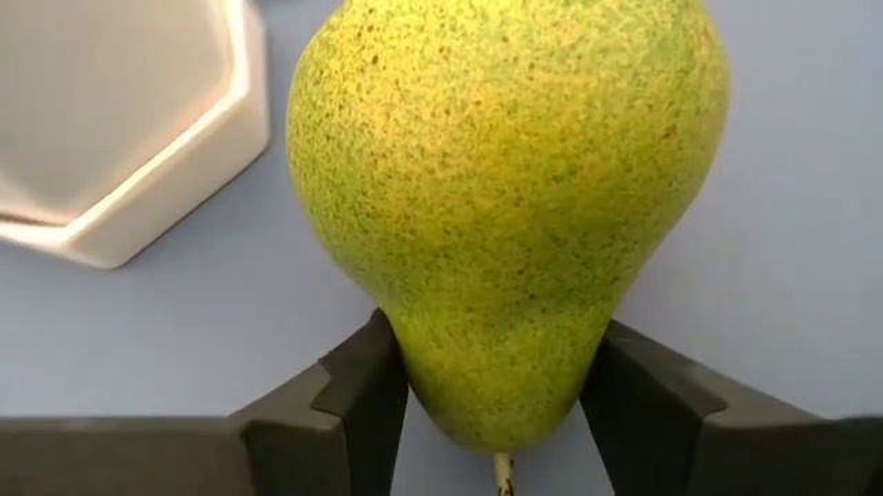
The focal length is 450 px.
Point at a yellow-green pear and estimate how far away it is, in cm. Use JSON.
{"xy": [511, 207], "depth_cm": 6.2}
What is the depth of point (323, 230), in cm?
7.4
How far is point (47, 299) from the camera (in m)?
0.14
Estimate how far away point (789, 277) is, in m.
0.12
